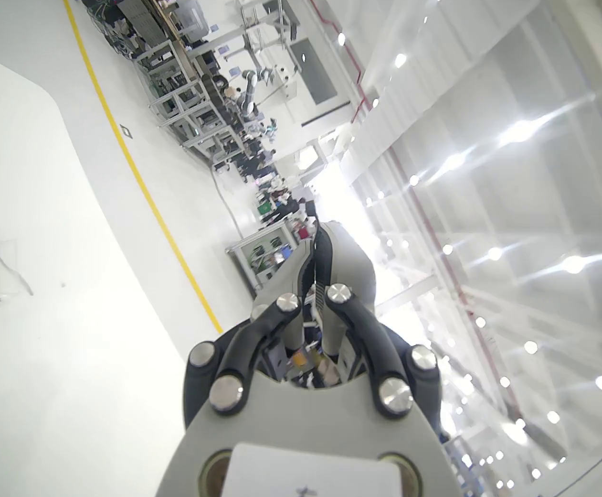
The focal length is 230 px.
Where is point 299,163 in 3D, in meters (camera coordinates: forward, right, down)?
(5.898, 0.025, -2.222)

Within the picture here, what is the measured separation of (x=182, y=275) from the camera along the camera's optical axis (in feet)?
6.500

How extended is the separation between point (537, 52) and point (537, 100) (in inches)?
20.33

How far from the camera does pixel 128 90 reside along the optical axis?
259.2 cm

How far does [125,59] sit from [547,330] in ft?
25.350

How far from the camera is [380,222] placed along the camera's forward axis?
21.288 feet

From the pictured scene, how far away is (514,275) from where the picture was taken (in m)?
3.761

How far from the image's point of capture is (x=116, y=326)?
0.467m

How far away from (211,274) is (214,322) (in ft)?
1.999

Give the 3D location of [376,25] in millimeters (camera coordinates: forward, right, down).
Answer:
(3696, 1361, -3964)

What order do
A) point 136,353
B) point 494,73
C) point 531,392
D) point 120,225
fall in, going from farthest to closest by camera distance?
point 531,392, point 494,73, point 120,225, point 136,353

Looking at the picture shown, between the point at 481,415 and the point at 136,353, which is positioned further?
the point at 481,415

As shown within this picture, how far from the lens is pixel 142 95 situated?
2.973 metres

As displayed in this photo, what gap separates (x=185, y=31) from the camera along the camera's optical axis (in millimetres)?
3241

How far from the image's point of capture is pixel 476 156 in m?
3.396

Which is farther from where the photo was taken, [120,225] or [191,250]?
[191,250]

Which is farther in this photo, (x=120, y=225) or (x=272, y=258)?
(x=272, y=258)

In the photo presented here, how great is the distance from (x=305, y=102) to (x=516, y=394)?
8292mm

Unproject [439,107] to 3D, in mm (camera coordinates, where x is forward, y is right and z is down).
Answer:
(3559, 2323, -2344)

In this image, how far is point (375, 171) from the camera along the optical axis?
575.3cm

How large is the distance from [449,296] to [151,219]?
5.881 m

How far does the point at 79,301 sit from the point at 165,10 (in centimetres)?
459.6

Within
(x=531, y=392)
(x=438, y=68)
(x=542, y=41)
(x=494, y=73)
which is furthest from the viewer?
(x=531, y=392)
